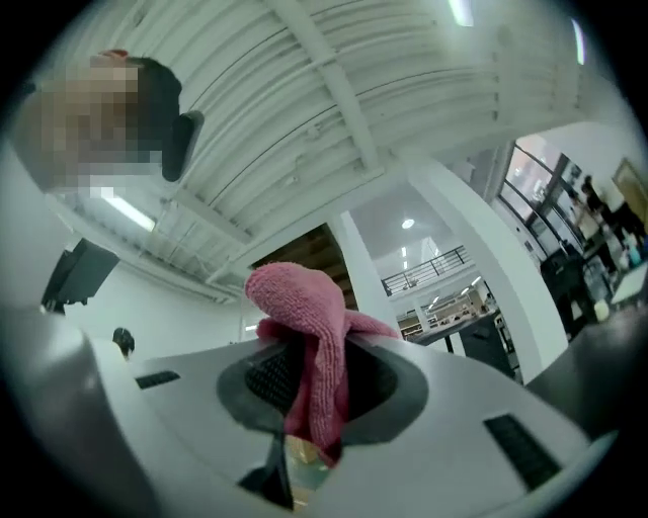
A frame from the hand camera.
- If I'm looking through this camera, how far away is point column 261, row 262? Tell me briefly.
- Measured from the camera, point column 261, row 262 is 218cm away.
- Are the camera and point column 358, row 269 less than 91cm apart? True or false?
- False
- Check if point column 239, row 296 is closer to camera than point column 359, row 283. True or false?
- False
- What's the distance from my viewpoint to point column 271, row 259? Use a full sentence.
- The distance from the camera to point column 271, row 259 comes out to 216cm.
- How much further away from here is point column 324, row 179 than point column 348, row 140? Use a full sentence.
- Relative to point column 348, row 140, point column 324, row 179 is further back by 30cm.
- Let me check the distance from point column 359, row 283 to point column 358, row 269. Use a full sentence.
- The estimated distance from point column 358, row 269 to point column 359, row 283 is 12cm.
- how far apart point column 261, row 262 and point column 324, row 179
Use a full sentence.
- As the crow flies, point column 261, row 262 to point column 324, row 179 is 145cm.
